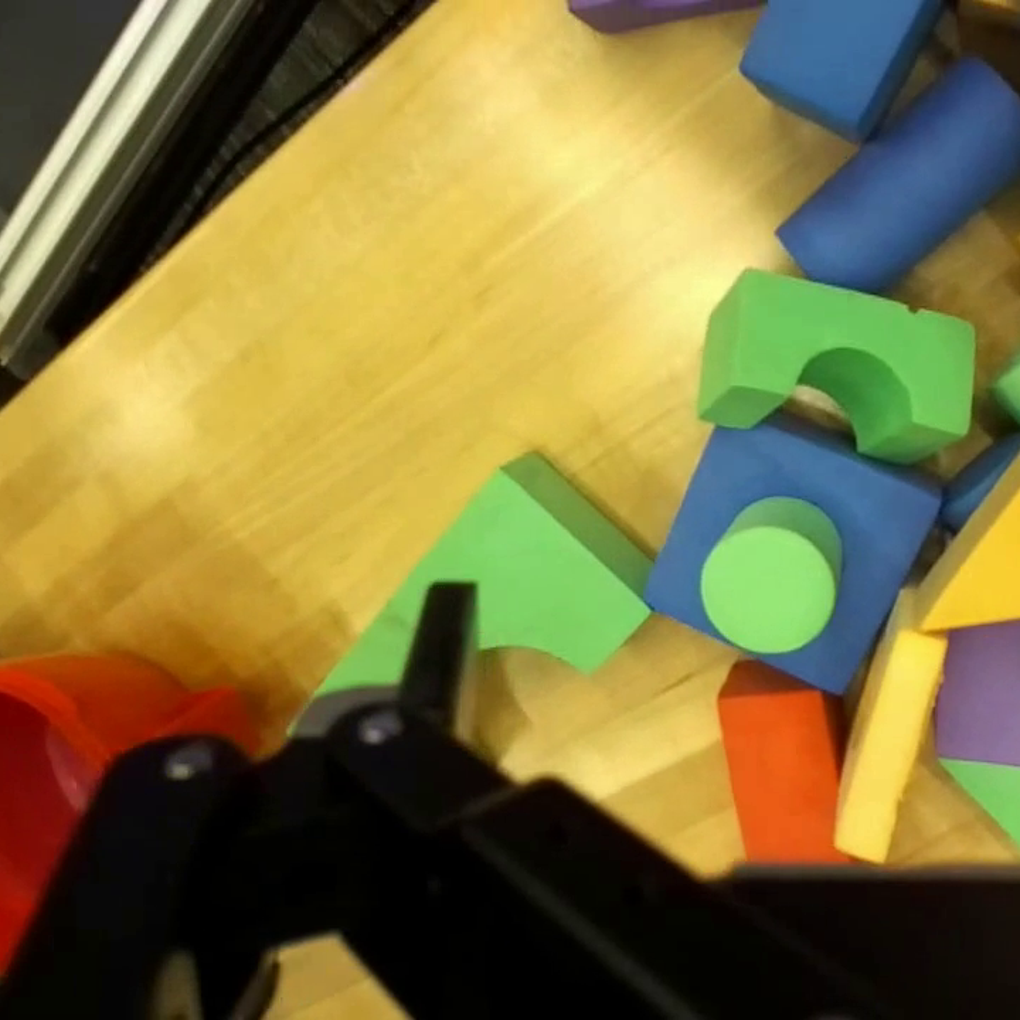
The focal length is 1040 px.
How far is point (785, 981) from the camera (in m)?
0.071
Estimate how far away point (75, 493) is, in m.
0.475
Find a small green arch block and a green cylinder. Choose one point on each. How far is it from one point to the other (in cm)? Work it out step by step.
Small green arch block: pixel (752, 339), depth ≈ 30.3 cm
Green cylinder: pixel (769, 581), depth ≈ 29.9 cm
Offset in the image plane ≈ 7.1 cm
Depth offset = 30.3 - 29.9 = 0.4 cm
Straight-line distance = sqrt(offset in the image plane^2 + depth offset^2) = sqrt(7.1^2 + 0.4^2) = 7.1 cm
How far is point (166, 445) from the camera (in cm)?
45.5
